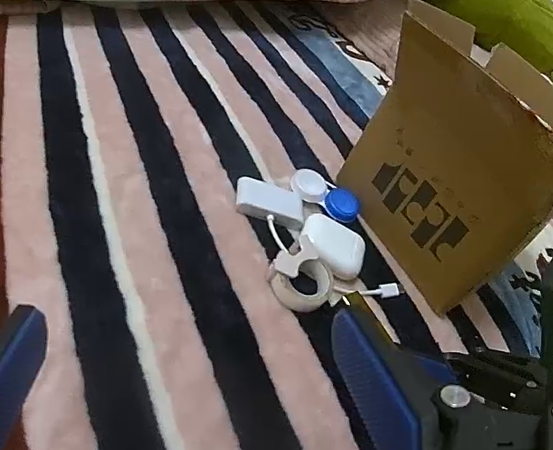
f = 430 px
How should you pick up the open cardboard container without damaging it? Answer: Grip it gently by one of its walls so that the cardboard doesn't get crushed.
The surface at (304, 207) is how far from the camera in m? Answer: The distance between the camera and the surface at (304, 207) comes out to 0.341 metres.
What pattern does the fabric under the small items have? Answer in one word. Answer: Stripes
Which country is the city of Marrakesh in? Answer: Marrakesh is in Morocco.
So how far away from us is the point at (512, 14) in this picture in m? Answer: The point at (512, 14) lies at roughly 0.633 metres from the camera.
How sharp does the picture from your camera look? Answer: It looks somewhat soft and grainy, though the main objects can still be made out.
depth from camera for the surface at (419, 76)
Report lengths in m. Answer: In camera coordinates, the surface at (419, 76) has a depth of 0.275 metres.
